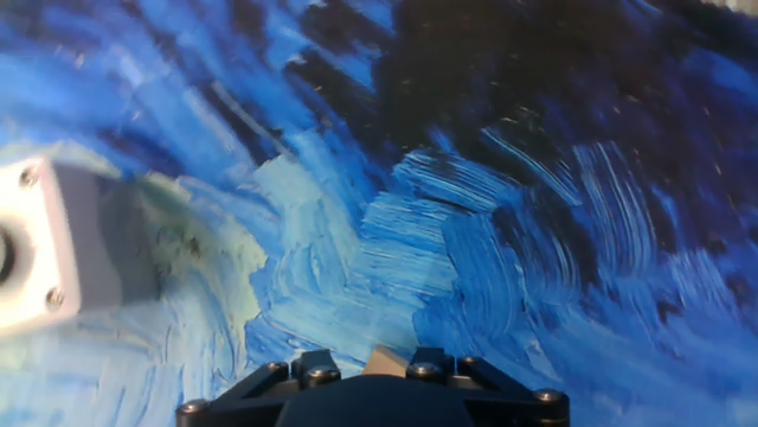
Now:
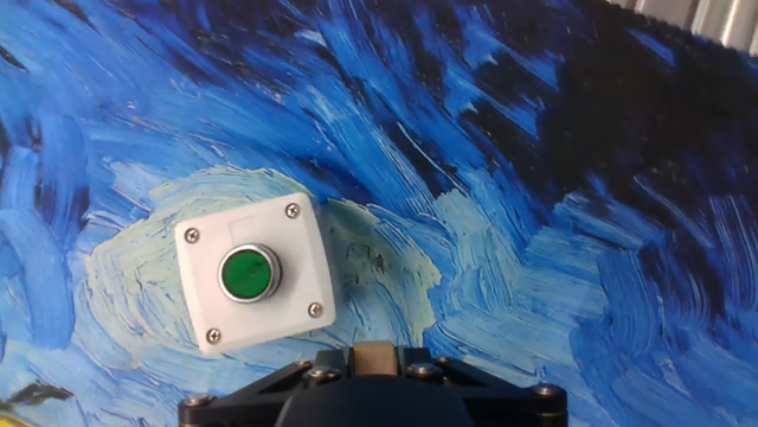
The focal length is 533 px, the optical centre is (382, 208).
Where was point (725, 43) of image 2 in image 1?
out of view
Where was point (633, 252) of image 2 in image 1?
[484, 215]
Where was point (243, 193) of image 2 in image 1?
hidden
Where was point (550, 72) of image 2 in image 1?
[384, 13]
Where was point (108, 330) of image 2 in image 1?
out of view
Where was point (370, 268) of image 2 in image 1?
[184, 254]
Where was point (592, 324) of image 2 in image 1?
[441, 302]
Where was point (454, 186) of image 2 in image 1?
[280, 152]
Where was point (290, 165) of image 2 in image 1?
[91, 138]
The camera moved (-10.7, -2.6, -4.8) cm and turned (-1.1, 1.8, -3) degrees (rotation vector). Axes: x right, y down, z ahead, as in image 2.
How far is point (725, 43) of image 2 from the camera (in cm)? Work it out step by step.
Same point in image 1: out of view, so can't triangulate
Depth ≈ 33.4 cm
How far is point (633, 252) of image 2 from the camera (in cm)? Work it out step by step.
Same point in image 1: (484, 215)
Lens distortion: small
Without the rotation = (484, 215) rotated by (1.1, -1.8, 3) degrees = (466, 210)
Parallax in x = 466 - 633 = -167 px
Pixels from centre = 466 - 382 = 84 px
Depth = (focal length · move right - pixels from centre · move ahead) / parallax = (533 · (-10.7) - 84 · (-4.8)) / (-167) = (-5703.1 - (-403.2)) / (-167) = -5299.9 / (-167) = 31.7 cm
